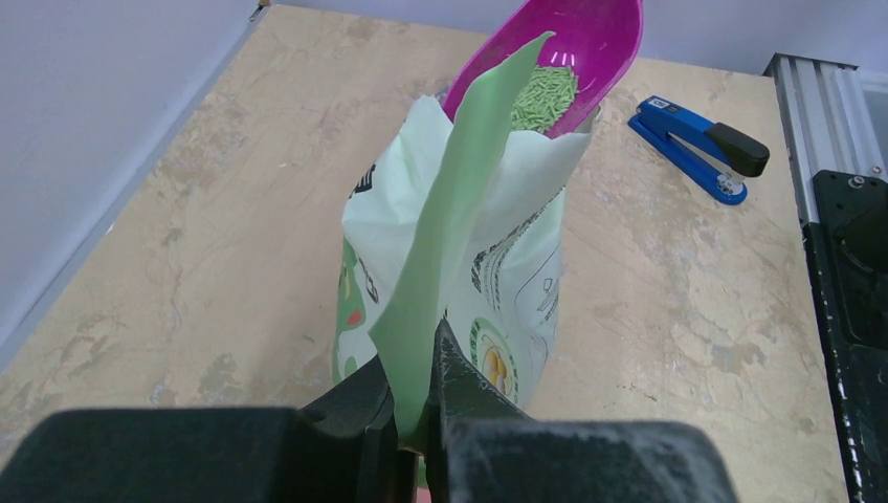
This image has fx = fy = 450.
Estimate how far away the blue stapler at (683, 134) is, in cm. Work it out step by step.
Actual size ~ 14.0 cm
Endpoints: (639, 105), (747, 177)
Size in pixels = sqrt((747 - 639)**2 + (177 - 105)**2) = 130 px
Depth = focal length * actual size / size in pixels = 450 * 14.0 / 130 = 48.5 cm
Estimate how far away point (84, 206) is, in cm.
46.5
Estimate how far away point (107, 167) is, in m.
0.482
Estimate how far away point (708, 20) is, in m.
0.575
